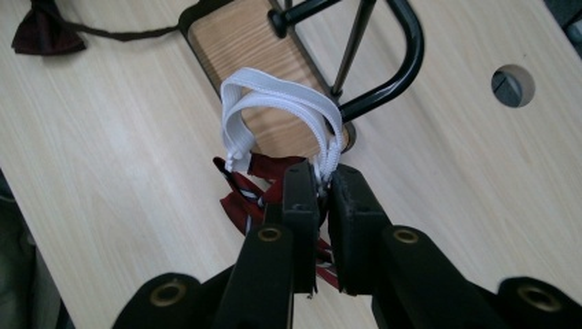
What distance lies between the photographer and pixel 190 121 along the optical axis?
30.8cm

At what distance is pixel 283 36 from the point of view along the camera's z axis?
12.8cm

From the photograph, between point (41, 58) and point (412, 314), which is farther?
point (41, 58)

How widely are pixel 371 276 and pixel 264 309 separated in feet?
0.119

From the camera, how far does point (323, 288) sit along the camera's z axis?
298mm

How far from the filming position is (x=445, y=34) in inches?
12.89

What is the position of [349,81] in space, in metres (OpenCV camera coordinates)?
(0.064, -0.090, 0.320)

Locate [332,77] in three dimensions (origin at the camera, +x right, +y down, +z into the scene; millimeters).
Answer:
(46, -94, 318)

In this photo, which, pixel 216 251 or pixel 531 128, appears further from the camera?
pixel 531 128

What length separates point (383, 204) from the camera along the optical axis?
309 millimetres

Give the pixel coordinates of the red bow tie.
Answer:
(240,199)

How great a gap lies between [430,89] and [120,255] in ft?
1.196

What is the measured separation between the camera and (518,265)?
307 mm

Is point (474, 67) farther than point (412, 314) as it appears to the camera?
Yes

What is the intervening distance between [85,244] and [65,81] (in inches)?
6.69

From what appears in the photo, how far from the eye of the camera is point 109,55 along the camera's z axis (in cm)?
31.1

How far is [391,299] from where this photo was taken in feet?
0.213

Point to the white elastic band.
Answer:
(275, 103)

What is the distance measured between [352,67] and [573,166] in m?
0.261
